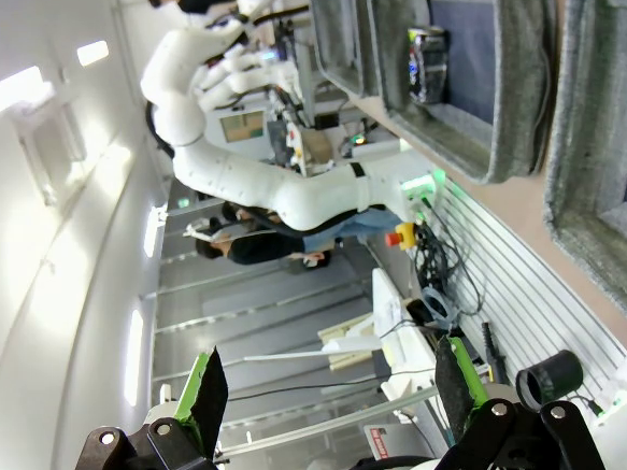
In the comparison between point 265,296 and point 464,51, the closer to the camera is point 464,51.
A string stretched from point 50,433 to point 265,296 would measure 10 ft.
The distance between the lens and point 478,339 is 3 ft.
